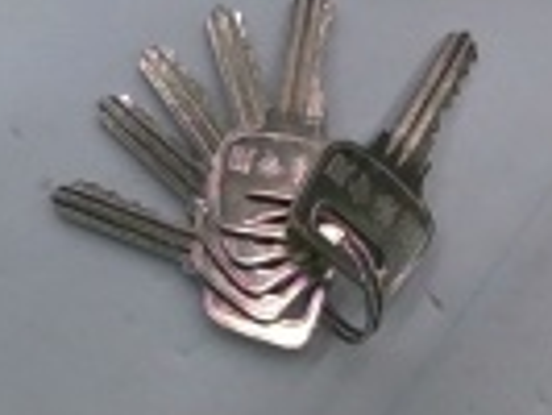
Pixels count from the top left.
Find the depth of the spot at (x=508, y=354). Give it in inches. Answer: 6.1 in.
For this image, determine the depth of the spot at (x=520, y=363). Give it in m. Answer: 0.155 m.
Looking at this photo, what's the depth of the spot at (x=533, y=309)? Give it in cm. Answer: 15.7 cm.
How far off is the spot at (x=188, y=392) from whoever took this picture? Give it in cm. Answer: 15.3 cm.
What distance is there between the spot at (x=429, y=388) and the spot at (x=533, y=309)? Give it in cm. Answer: 2.2 cm.
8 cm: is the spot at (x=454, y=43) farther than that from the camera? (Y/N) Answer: Y.
